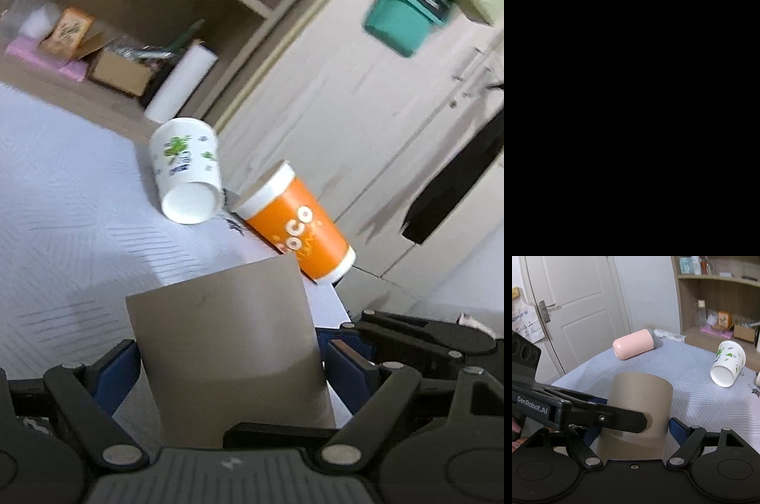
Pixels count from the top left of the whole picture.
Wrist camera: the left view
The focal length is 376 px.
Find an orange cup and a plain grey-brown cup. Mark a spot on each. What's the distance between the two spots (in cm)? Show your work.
Orange cup: at (300, 223), depth ~ 38.3 cm
Plain grey-brown cup: at (229, 336), depth ~ 12.2 cm
Difference across the image ~ 9.7 cm
Depth difference = 38.3 - 12.2 = 26.1 cm
Straight-line distance = sqrt(difference across the image**2 + depth difference**2) = sqrt(9.7**2 + 26.1**2) = 27.8 cm
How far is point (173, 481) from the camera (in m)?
0.052
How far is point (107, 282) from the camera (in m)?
0.227
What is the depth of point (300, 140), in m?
0.693
